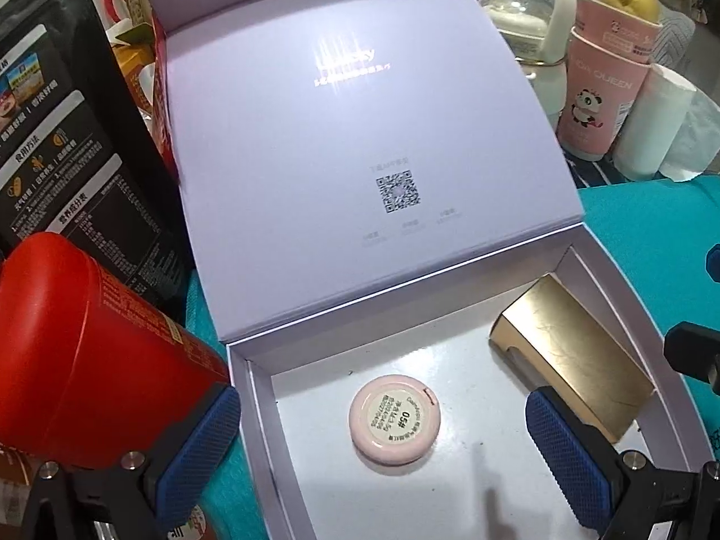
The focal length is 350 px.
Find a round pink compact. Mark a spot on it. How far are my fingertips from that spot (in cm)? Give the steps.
Where the fingertips would meet: at (379, 376), depth ≈ 13.1 cm
Round pink compact: at (392, 420), depth ≈ 17.0 cm
Forward = object depth - fingertip depth = 17.0 - 13.1 = 3.9 cm
Right of the fingertips ≈ 0.7 cm
Down from the fingertips ≈ 3.5 cm
Total distance = √(forward² + right² + down²) = √(3.9² + 0.7² + 3.5²) = 5.3 cm
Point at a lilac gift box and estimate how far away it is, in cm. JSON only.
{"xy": [254, 433], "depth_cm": 15.2}
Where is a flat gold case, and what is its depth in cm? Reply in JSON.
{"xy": [571, 352], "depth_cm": 16.3}
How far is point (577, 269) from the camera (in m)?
0.20
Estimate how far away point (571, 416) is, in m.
0.08
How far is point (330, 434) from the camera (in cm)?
18.8
